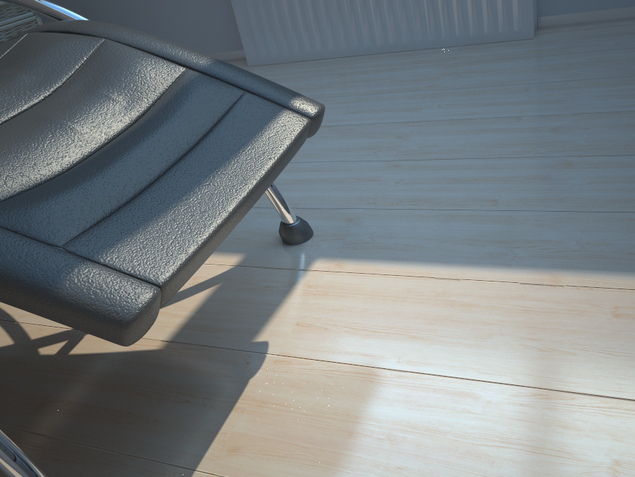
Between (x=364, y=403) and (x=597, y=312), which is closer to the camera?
(x=364, y=403)

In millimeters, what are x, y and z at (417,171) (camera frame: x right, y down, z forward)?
(253, -171, 1586)

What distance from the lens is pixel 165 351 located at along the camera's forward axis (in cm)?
118

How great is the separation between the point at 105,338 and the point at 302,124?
524 millimetres

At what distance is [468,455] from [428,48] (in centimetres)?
189

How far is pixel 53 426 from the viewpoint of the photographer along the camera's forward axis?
107 cm

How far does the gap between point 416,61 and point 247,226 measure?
1156 millimetres

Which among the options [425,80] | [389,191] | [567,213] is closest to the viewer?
[567,213]

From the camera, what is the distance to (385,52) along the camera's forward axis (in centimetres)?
250

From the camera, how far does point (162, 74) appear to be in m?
1.12

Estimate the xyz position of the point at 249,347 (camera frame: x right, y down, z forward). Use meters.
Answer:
(-0.12, 0.20, 1.14)

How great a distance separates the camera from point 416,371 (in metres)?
1.00

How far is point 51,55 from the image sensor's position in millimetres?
1130

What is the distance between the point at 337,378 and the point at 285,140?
1.31 feet

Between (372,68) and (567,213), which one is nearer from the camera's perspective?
(567,213)

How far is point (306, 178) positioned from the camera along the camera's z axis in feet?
5.53

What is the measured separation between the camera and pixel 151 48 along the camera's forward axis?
1.17 metres

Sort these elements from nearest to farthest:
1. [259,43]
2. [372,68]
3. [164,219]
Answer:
[164,219] → [372,68] → [259,43]

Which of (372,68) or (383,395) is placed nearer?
(383,395)

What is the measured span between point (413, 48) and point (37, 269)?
80.0 inches

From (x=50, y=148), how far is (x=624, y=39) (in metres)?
1.89

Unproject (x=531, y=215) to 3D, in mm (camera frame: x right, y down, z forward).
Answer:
(447, -48, 1311)

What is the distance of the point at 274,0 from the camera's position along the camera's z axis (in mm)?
2547
